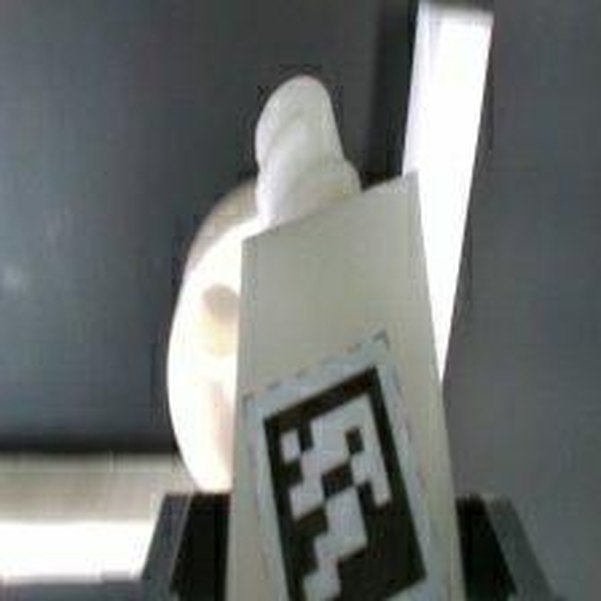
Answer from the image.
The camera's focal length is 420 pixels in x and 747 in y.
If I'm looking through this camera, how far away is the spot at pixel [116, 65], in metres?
about 0.188 metres
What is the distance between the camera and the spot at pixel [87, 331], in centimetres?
about 22.1 centimetres
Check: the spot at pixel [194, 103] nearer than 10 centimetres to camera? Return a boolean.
false
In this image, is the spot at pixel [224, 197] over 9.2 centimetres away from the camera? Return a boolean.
true
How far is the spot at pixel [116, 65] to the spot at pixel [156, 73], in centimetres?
about 1.7 centimetres
